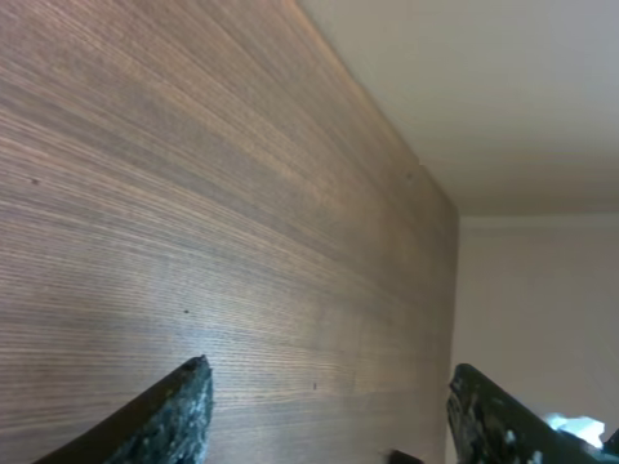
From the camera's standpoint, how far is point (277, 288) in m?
0.390

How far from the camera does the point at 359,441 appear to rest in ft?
1.710

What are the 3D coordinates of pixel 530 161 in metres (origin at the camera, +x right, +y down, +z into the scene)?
(0.368, -0.117, 0.671)

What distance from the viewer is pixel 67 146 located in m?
0.236

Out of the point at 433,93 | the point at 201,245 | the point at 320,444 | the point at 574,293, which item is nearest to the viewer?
the point at 201,245

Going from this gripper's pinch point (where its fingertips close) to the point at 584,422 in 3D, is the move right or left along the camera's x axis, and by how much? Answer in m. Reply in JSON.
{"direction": "right", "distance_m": 0.181}

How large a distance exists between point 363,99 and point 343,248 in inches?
7.88

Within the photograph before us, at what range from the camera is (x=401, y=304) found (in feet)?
2.140

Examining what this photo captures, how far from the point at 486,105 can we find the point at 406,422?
1.631 feet

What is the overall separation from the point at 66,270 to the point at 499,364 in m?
0.849

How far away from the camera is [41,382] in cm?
22.3

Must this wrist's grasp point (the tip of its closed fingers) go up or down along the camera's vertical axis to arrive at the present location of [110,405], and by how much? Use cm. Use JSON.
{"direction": "down", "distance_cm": 6.9}

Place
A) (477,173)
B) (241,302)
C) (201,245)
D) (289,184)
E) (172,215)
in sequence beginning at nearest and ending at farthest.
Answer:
(172,215) → (201,245) → (241,302) → (289,184) → (477,173)

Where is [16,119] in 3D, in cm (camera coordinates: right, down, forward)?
(-14.5, -5.6, 21.6)

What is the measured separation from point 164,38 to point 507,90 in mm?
411

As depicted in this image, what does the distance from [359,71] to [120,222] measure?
1.209ft

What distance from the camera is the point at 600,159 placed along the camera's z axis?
627 mm

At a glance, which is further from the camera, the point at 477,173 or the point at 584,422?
the point at 477,173

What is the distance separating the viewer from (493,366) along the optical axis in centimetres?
85.3

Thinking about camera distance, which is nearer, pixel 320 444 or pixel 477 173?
pixel 320 444

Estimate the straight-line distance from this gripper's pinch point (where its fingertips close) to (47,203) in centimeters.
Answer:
20.0

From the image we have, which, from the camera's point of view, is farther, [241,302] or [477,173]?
[477,173]

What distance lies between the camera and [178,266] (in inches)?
11.68

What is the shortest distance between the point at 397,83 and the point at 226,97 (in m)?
0.277

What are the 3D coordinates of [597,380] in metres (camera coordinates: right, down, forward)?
(0.547, 0.283, 0.751)

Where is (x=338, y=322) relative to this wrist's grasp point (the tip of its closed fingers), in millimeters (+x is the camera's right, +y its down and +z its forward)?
(29, 71, 387)

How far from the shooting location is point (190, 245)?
0.306 meters
